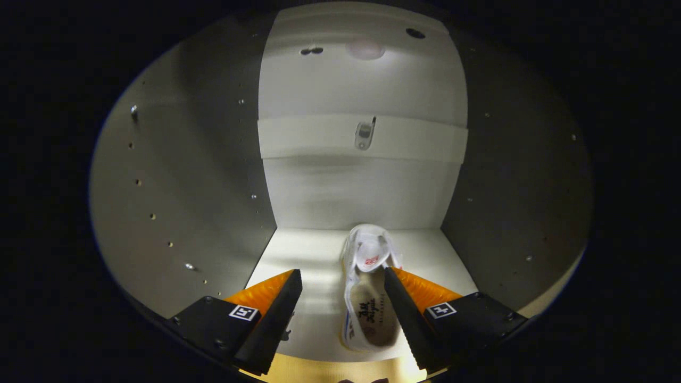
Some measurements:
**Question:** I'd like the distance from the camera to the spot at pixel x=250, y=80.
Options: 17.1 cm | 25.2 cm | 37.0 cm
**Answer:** 17.1 cm

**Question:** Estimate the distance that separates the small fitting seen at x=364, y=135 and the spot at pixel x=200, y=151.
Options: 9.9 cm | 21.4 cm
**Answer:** 21.4 cm

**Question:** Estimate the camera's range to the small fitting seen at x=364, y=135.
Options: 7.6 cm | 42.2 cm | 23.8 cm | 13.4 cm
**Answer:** 23.8 cm

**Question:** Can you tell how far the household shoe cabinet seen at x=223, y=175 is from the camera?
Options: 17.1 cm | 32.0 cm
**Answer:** 17.1 cm

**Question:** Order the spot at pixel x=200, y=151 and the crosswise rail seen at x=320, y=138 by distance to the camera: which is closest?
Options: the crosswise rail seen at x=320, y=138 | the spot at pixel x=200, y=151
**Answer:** the spot at pixel x=200, y=151

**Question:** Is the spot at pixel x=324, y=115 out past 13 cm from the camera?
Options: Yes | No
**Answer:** Yes

